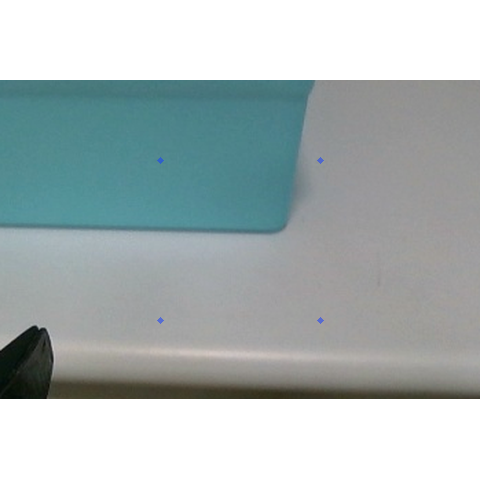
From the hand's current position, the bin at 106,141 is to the left.
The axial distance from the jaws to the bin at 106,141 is 224 millimetres.
